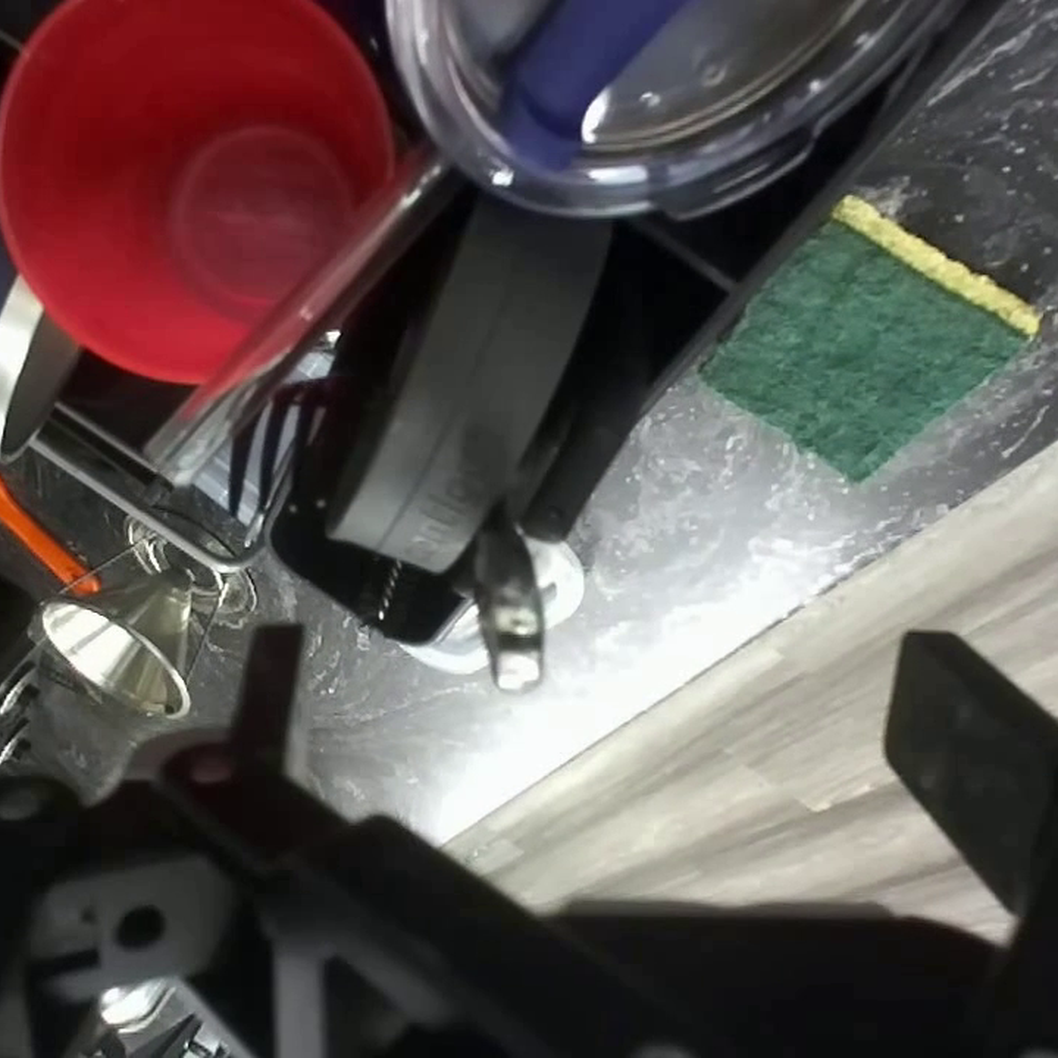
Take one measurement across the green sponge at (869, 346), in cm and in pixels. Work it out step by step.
Actual span ≈ 7.9 cm
Edges: (796, 442), (941, 254)
Span in the image = √((941 - 796)² + (442 - 254)²) = 237 px
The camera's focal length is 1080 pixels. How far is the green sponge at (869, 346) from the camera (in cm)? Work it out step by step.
Distance from the camera = focal length × actual span / span in the image = 1080 × 7.9 / 237 = 36.0 cm
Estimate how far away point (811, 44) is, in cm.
16.3
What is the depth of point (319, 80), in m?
0.24
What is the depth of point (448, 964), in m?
0.08
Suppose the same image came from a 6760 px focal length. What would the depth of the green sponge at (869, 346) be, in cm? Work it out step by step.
Distance from the camera = focal length × actual span / span in the image = 6760 × 7.9 / 237 = 225.3 cm
